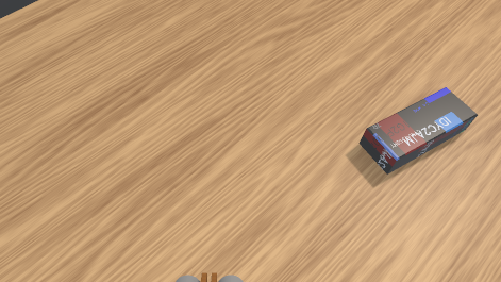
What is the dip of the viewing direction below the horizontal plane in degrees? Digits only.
56
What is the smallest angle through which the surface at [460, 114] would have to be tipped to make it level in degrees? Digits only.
0
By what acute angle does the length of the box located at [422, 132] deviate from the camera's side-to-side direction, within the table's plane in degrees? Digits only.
31
